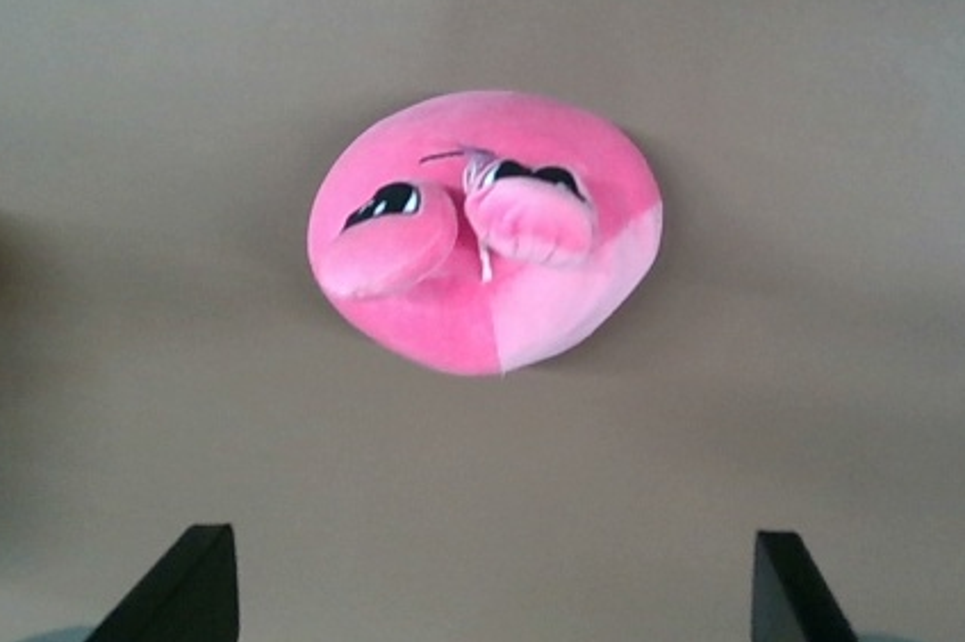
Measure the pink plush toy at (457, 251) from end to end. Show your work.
Actual size ≈ 16.1 cm
Edges: (371, 338), (593, 116)
Size in pixels = √((593 - 371)² + (338 - 116)²) = 314 px
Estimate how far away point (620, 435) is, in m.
0.57
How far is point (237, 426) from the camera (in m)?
0.57
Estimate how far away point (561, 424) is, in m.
0.57
